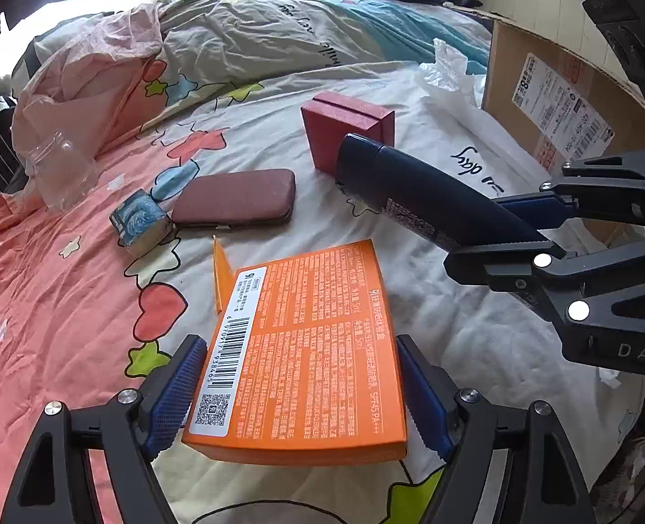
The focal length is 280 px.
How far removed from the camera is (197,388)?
0.308ft

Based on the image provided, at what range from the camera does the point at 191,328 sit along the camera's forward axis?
6.68 inches

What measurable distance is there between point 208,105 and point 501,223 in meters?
0.426

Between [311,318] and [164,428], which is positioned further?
[311,318]

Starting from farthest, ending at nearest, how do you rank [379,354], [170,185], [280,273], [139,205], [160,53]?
[160,53]
[170,185]
[139,205]
[280,273]
[379,354]

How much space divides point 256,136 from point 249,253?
16.9 centimetres

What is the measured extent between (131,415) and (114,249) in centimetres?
21.9

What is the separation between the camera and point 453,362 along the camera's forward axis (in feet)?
0.497

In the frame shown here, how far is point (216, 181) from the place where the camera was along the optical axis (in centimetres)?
23.6

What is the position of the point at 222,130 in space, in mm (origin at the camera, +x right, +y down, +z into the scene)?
(-124, -167, 315)

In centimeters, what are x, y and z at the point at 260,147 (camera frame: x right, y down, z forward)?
(-6.5, -12.4, 28.2)

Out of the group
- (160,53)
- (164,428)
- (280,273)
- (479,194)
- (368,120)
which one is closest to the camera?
(164,428)

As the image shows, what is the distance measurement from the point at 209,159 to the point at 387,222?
202mm

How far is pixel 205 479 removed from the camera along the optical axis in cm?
11.7

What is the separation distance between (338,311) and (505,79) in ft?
1.130

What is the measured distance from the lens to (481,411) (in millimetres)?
67

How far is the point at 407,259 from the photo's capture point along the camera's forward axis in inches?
7.50

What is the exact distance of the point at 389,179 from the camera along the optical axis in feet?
0.397

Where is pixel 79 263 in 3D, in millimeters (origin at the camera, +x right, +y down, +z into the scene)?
(-238, 1, 204)

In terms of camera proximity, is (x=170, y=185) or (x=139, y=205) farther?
(x=170, y=185)

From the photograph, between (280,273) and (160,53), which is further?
(160,53)

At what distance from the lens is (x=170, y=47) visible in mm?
331

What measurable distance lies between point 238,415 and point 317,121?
0.204 meters
